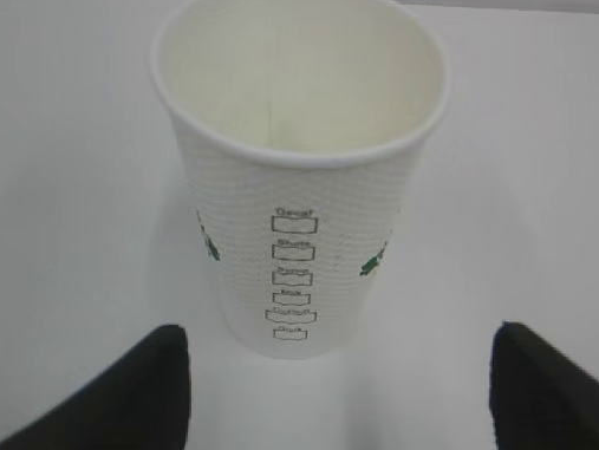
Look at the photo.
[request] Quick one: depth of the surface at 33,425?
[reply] 8.5 centimeters
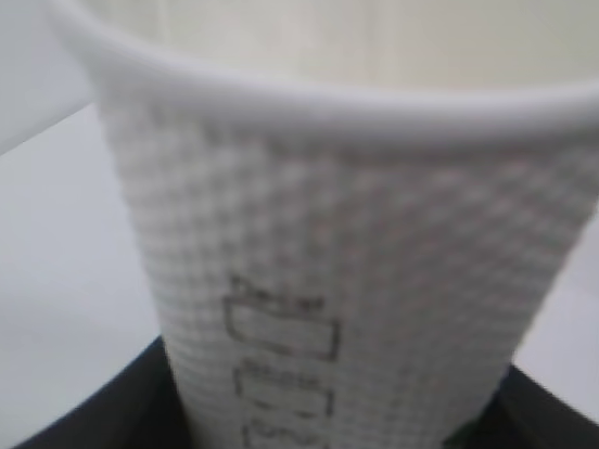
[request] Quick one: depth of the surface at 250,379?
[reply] 6.8 centimeters
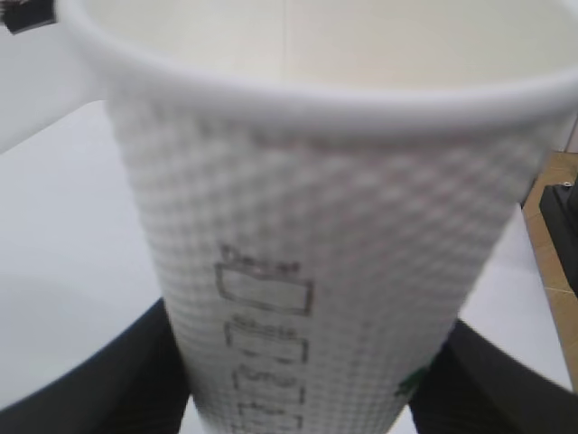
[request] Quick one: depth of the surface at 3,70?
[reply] 53.1 centimeters
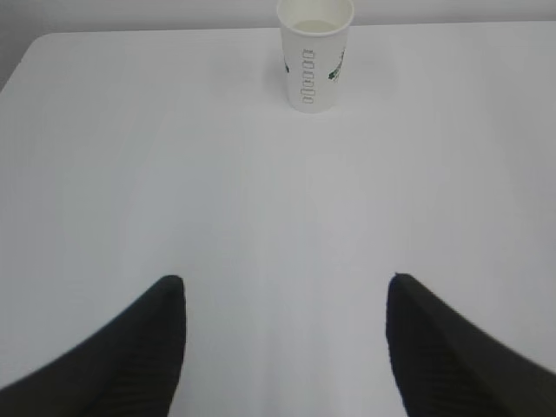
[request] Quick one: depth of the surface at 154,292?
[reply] 10.6 centimeters
